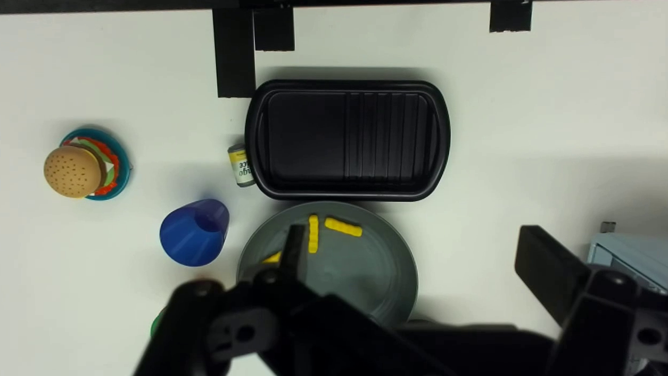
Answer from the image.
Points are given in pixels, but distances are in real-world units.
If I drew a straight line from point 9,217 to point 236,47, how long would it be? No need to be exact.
About 42 centimetres.
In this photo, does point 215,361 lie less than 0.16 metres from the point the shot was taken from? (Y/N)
Y.
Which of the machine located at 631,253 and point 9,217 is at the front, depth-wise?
The machine located at 631,253.
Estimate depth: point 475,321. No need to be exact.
About 59 centimetres.
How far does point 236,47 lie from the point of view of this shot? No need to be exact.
About 50 centimetres.
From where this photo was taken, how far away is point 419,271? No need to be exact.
About 57 centimetres.
